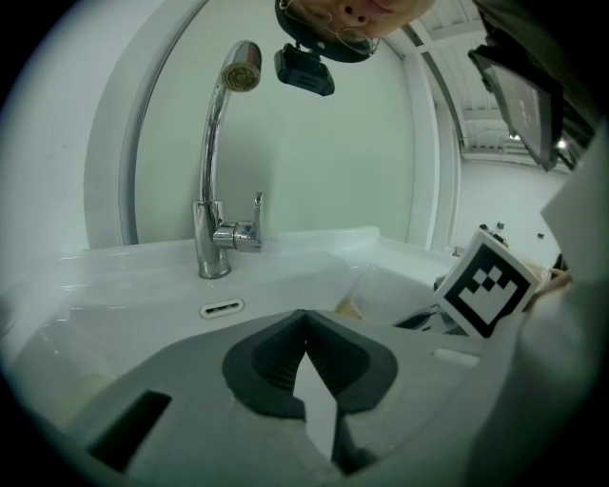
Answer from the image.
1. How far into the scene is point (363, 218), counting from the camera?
around 25.3 in
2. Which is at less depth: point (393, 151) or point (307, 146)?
point (307, 146)
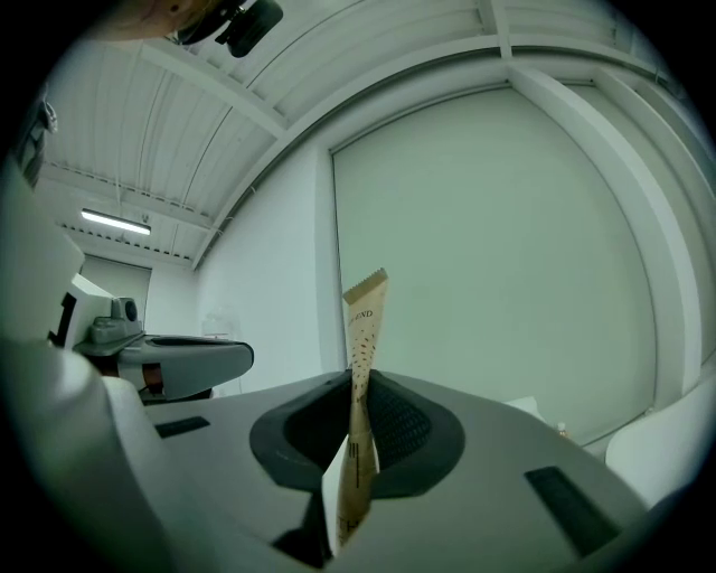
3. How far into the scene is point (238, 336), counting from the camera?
around 43.5 in
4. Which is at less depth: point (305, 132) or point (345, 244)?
point (345, 244)
